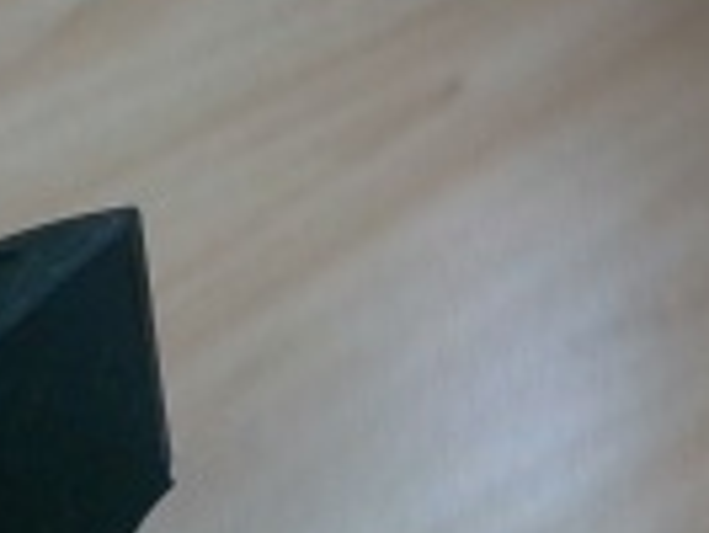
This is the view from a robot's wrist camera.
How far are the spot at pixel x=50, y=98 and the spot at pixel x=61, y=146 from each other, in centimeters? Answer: 1.2 cm
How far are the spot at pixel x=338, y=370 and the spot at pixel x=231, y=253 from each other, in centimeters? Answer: 2.9 cm
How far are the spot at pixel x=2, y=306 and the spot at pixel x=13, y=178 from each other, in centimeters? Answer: 13.9 cm
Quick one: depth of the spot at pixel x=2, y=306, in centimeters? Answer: 7.7 cm
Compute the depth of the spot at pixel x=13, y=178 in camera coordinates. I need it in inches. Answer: 8.3 in
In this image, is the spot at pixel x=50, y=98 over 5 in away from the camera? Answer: Yep
